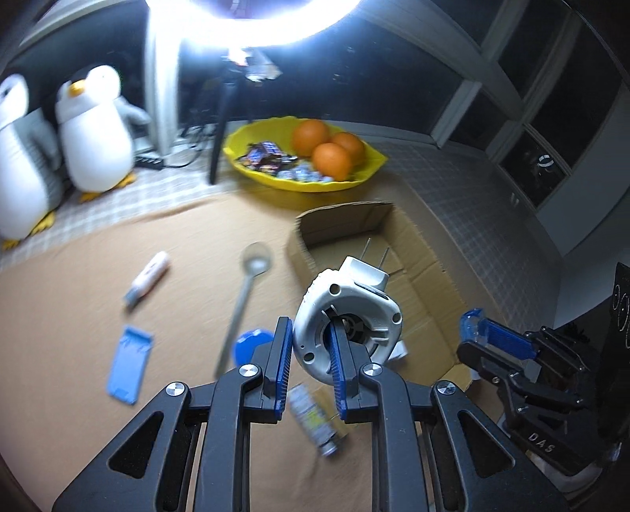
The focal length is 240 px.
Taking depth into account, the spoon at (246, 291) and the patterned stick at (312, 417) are 15.3 centimetres apart.
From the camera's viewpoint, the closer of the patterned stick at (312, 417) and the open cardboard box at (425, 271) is the patterned stick.
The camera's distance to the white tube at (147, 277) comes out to 22.2 centimetres.
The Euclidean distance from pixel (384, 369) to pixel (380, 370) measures 0.2 centimetres.
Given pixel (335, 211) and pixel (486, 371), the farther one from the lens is pixel (335, 211).
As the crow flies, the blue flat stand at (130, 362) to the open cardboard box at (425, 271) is 37.7 centimetres.
